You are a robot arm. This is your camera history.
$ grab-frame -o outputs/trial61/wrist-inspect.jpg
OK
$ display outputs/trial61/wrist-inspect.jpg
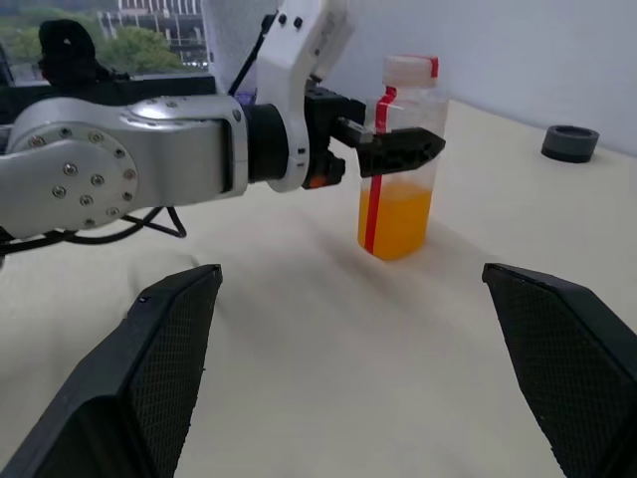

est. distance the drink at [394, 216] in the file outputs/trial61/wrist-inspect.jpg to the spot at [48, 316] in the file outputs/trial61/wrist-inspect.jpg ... 0.281m
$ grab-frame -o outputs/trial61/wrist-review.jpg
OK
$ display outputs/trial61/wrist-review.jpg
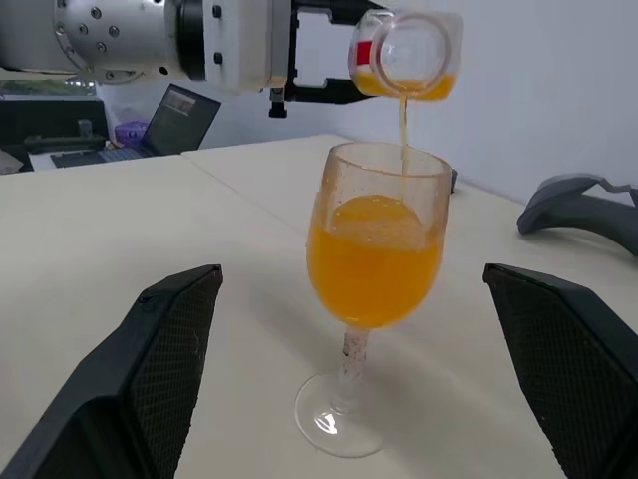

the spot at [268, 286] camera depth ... 0.368m
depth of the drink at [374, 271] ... 0.179m
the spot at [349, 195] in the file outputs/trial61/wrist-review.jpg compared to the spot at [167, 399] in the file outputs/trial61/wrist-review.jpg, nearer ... the spot at [167, 399] in the file outputs/trial61/wrist-review.jpg
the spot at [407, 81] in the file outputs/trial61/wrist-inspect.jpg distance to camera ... 0.264m
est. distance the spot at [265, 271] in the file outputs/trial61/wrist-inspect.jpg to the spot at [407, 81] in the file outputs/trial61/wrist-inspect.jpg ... 0.187m
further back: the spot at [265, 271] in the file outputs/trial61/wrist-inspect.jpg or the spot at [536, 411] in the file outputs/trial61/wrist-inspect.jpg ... the spot at [265, 271] in the file outputs/trial61/wrist-inspect.jpg
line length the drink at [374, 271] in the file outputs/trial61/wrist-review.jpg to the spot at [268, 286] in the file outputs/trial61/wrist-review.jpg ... 0.203m
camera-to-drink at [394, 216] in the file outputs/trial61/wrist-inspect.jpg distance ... 0.317m
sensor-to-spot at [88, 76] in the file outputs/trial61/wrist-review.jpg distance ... 0.229m
